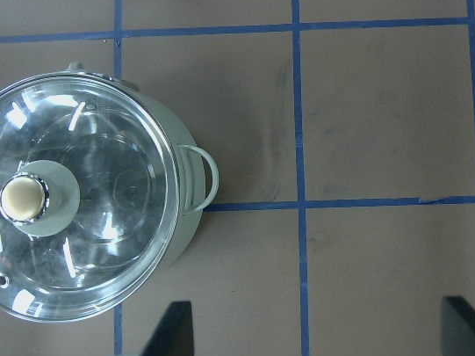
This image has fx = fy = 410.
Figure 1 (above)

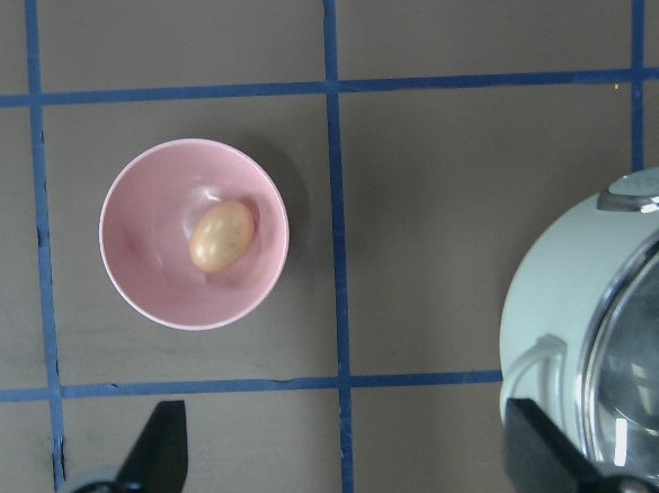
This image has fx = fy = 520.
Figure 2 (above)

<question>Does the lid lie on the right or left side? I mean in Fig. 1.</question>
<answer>left</answer>
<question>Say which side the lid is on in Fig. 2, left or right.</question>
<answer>right</answer>
